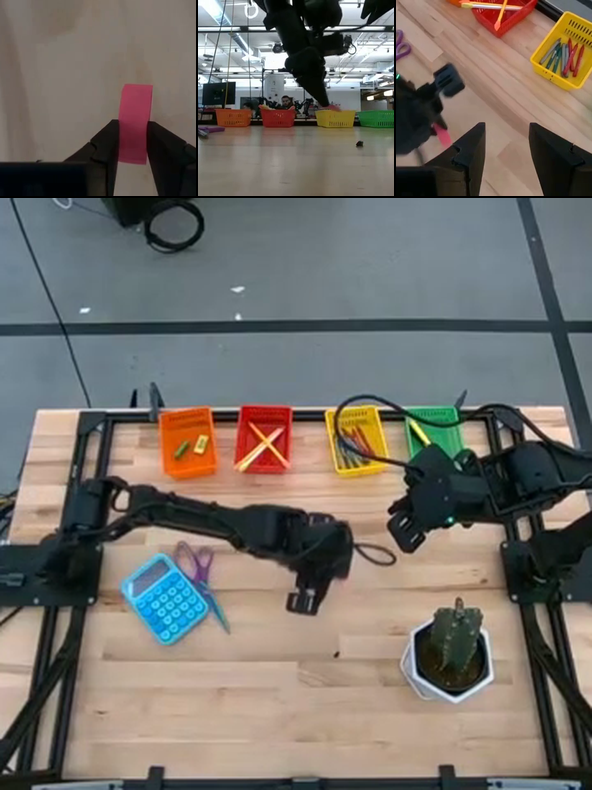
Which object, the point at [183, 75] or the pink eraser at [135, 101], has more distance to the camera? point at [183, 75]
How much farther off is the point at [77, 103] than the point at [111, 176] (cm)? Roughly is fine. 10
What is the direct line distance between the point at [38, 11] and the pink eraser at [135, 101] (cm)? Roughly is fine. 15
